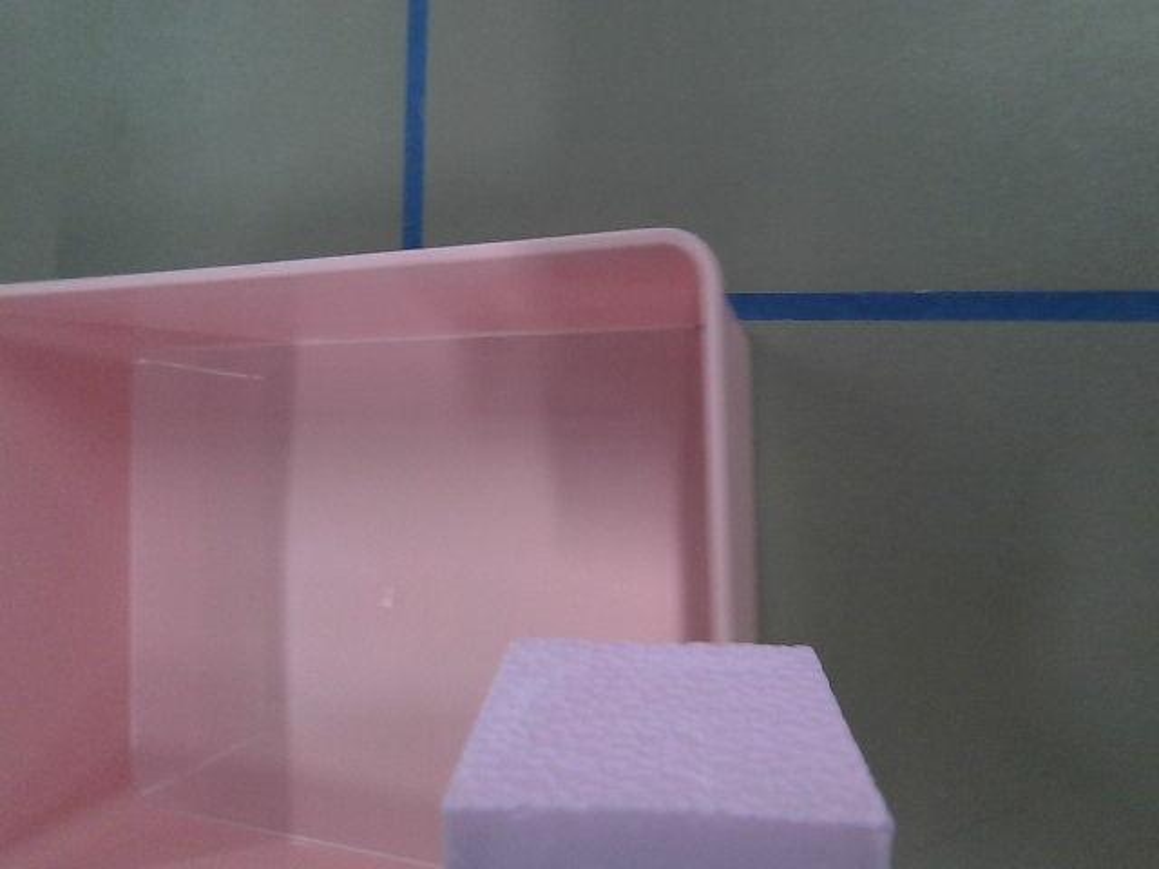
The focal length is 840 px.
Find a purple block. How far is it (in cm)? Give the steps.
Pixel: (618, 755)
Opposite edges: (464, 754), (859, 754)
Span in pixels = 859 - 464 = 395 px
Real span: about 4.8 cm
Distance from the camera = focal length * real span / span in pixels = 840 * 4.8 / 395 = 10.2 cm
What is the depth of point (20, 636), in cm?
36.7
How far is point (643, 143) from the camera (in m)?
0.328
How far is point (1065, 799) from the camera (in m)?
0.273
